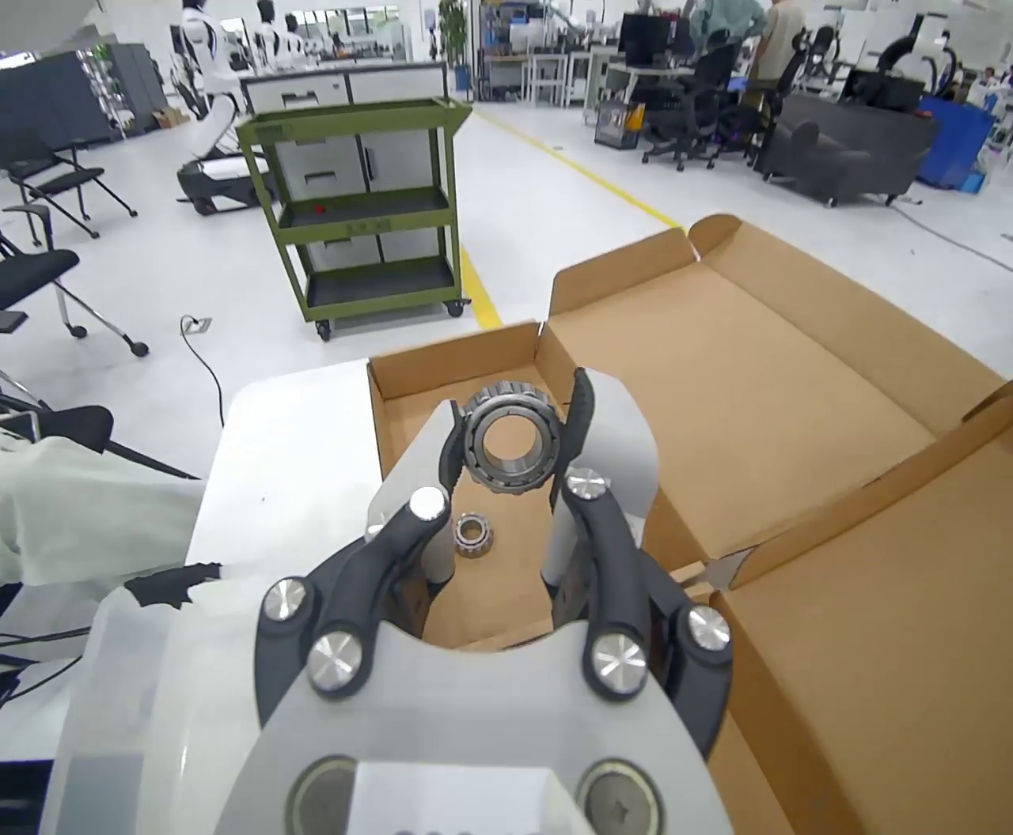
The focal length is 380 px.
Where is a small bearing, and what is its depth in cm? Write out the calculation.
Location: (472, 535)
Edges: (474, 513), (474, 557)
Apparent span = 557 − 513 = 44 px
Physical span ≈ 3.7 cm
Distance = focal length × physical span ÷ apparent span = 380 × 3.7 ÷ 44 = 32.0 cm
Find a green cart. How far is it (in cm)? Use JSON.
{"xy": [366, 197], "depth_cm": 145.8}
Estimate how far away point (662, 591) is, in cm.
7.7
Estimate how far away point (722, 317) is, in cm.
38.2
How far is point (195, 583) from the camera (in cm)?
23.9
